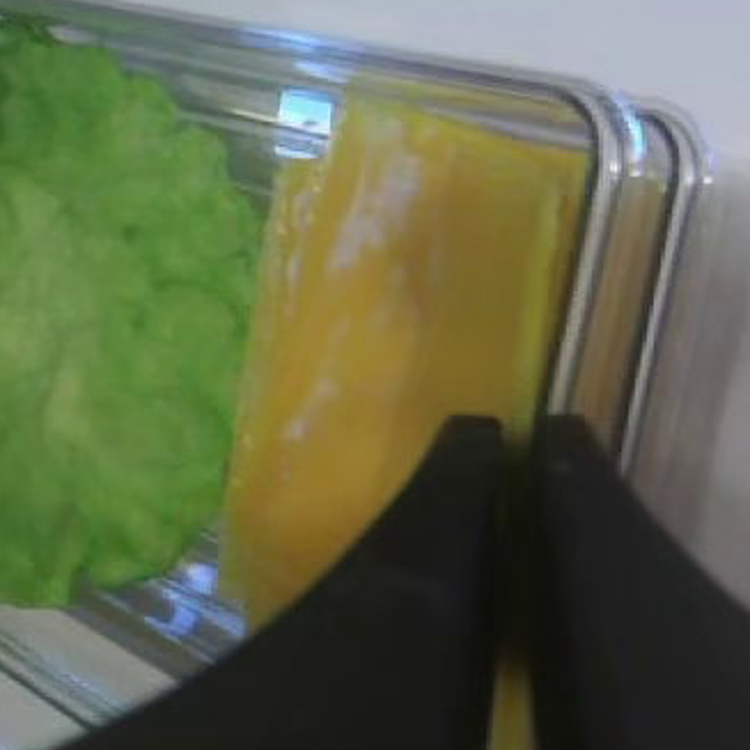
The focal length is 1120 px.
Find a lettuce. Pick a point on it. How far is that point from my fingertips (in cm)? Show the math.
Where the fingertips would meet: pixel (516, 579), depth ~ 11.9 cm
Lettuce: pixel (19, 248), depth ~ 24.3 cm
Ahead = object depth - fingertip depth = 24.3 - 11.9 = 12.4 cm
Right of the fingertips ~ -10.7 cm
Down from the fingertips ~ -3.8 cm
Distance = sqrt(ahead**2 + right**2 + down**2) = sqrt(12.4**2 + (-10.7)**2 + (-3.8)**2) = 16.8 cm
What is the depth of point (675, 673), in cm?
6.8
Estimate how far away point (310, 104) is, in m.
0.229
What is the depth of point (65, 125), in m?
0.237
